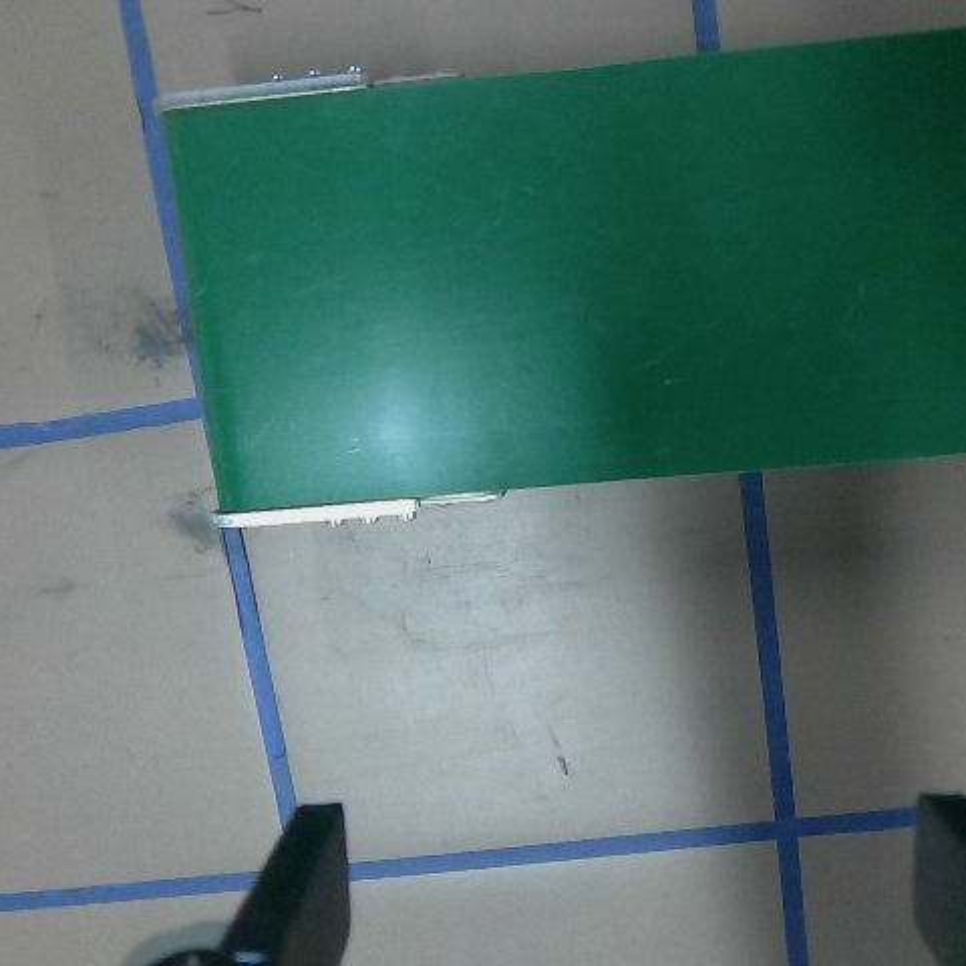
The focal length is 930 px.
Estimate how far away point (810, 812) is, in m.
0.45
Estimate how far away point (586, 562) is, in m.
0.43
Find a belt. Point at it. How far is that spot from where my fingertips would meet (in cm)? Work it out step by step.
Where the fingertips would meet: at (622, 820), depth ≈ 16.0 cm
Belt: at (707, 262), depth ≈ 34.3 cm
Ahead = object depth - fingertip depth = 34.3 - 16.0 = 18.3 cm
Right of the fingertips ≈ 4.5 cm
Down from the fingertips ≈ -13.9 cm
Straight-line distance = √(ahead² + right² + down²) = √(18.3² + 4.5² + (-13.9)²) = 23.4 cm
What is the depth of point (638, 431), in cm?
35.1
